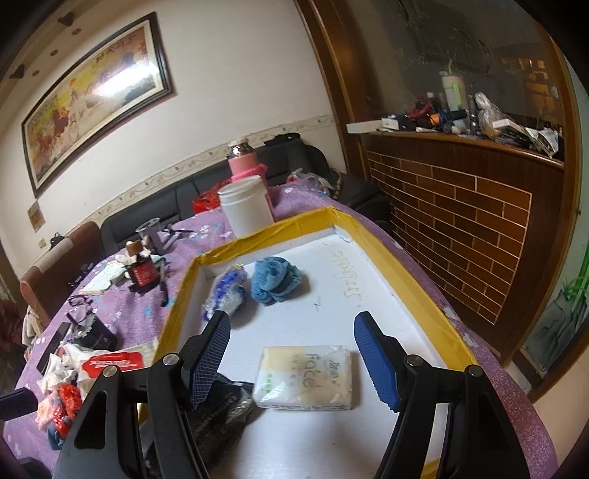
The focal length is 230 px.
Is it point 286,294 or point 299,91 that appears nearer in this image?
point 286,294

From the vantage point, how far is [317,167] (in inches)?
58.43

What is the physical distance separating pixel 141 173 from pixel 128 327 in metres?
1.715

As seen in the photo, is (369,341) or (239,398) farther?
(239,398)

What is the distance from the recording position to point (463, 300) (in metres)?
0.722

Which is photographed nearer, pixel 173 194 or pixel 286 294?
pixel 286 294

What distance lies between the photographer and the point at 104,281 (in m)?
0.482

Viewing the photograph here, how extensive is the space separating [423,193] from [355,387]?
877 mm

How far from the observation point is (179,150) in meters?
1.483

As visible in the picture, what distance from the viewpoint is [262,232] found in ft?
1.080

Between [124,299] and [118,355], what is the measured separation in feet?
0.669

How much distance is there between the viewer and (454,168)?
22.55 inches

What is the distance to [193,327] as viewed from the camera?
250mm

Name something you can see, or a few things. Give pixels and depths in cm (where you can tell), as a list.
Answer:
- pale tissue pack (307, 375): 13.6 cm
- red-labelled white pack (110, 362)
- white jar (246, 210): 37.4 cm
- blue cloth ball (276, 278): 23.0 cm
- black packet (224, 409): 13.3 cm

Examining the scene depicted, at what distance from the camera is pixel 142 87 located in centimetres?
112.8

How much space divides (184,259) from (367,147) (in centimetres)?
115.2

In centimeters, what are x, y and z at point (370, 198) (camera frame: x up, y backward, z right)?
(29.1, -110.4, 41.3)

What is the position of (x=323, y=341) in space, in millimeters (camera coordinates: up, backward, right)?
(-76, -187, 29)
